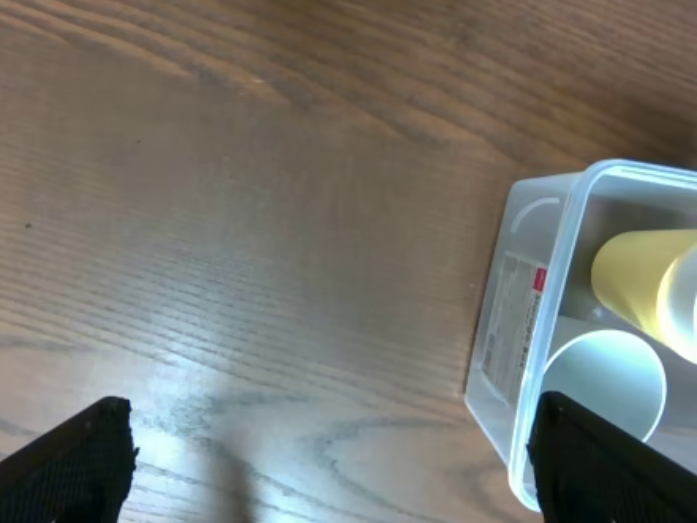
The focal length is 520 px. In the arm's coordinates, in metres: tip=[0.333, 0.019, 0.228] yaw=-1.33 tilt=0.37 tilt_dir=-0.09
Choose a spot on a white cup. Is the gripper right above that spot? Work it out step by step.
White cup: at (604, 365)
Where the gripper would land: (272, 253)
Offset right in the image ≈ 0.180 m
Offset up in the image ≈ -0.055 m
Image right, in the arm's axes = (cos(yaw), sin(yaw)) = (cos(-1.33), sin(-1.33)) = (0.238, -0.971)
Image up, in the arm's axes = (-sin(yaw), cos(yaw)) = (0.971, 0.238)
Move = offset right · image right + offset up · image up = 0.180 · (0.238, -0.971) + (-0.055) · (0.971, 0.238) = (-0.011, -0.188) m
Target = tip + move = (0.333, 0.019) + (-0.011, -0.188) = (0.322, -0.169) m
Length of the move = √((-0.011)² + (-0.188)²) = 0.188 m
Lined up (within 0.02 m)? 0.188 ≥ 0.02, so no
